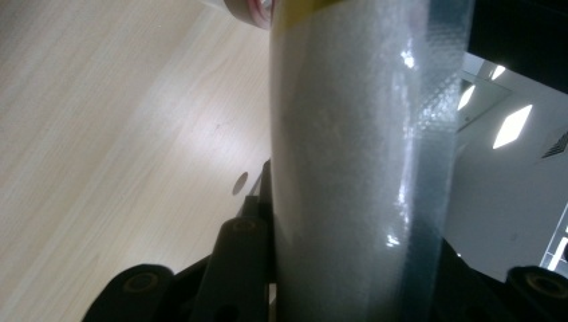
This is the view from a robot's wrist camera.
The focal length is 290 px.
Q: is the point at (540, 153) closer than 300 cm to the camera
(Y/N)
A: Y
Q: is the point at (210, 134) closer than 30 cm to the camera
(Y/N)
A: N
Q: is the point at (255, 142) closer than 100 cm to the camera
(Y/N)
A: Y
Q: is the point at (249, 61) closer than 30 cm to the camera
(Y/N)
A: N
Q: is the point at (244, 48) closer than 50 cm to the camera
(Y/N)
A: Y
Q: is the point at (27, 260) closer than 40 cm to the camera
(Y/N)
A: Y
